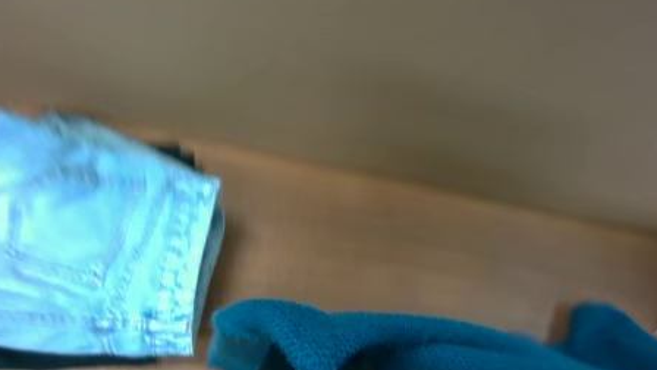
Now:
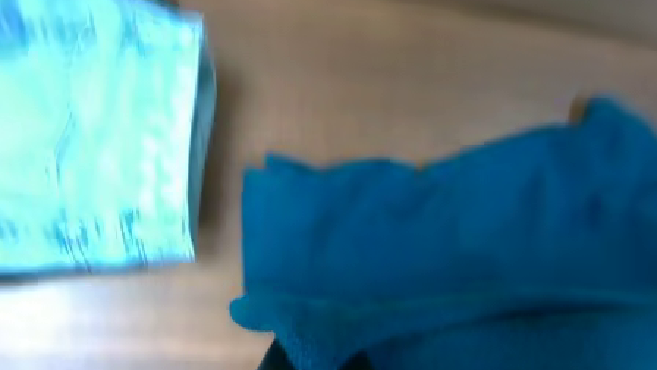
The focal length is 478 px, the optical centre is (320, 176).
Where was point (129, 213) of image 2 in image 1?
[149, 311]
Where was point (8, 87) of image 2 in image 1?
[79, 218]
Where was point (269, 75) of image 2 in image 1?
[264, 224]
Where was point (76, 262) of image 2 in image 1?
[103, 346]
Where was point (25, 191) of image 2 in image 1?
[77, 290]
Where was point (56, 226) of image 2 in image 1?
[94, 317]
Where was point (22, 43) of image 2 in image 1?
[95, 189]
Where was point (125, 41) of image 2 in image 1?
[165, 191]
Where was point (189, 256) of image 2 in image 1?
[189, 350]
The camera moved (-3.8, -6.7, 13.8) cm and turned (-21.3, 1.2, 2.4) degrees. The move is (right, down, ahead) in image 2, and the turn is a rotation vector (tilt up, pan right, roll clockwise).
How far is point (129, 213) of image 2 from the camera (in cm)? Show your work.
Match in image 1: (149, 311)
Lens distortion: small
With the camera's turn undone = (149, 311) rotated by (21.3, -1.2, -2.4) degrees = (146, 137)
Disparity in y = 137 - 213 = -76 px
Pixels from centre = 137 - 176 = -39 px
Depth = (focal length · move down - pixels from centre · move ahead) / disparity = (478 · (-6.7) - (-39) · 13.8) / (-76) = (-3202.6 - (-538.2)) / (-76) = -2664.4 / (-76) = 35.1 cm
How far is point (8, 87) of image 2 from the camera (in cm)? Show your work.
Match in image 1: (79, 218)
Lens distortion: small
With the camera's turn undone = (79, 218) rotated by (21.3, -1.2, -2.4) degrees = (56, 47)
Disparity in x = 56 - 8 = 48 px
Pixels from centre = 56 - 320 = -264 px
Depth = (focal length · move right - pixels from centre · move ahead) / disparity = (478 · (-3.8) - (-264) · 13.8) / 48 = (-1816.4 - (-3643.2)) / 48 = 1826.8 / 48 = 38.1 cm
